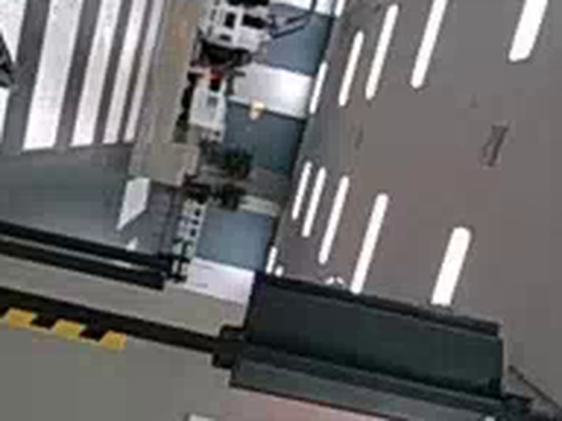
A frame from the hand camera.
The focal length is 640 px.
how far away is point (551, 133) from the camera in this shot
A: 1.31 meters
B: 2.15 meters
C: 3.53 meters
C
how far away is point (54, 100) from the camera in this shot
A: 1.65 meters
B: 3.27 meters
B
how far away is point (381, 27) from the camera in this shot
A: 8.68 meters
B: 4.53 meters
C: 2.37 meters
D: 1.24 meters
A
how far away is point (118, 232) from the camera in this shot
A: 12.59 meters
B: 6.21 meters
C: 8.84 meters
B
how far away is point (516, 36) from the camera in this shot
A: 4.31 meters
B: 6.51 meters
A
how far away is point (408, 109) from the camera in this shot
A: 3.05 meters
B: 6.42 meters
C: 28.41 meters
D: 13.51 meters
B
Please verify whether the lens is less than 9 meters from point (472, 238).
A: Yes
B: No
A
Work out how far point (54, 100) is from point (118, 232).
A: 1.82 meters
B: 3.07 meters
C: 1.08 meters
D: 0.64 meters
B
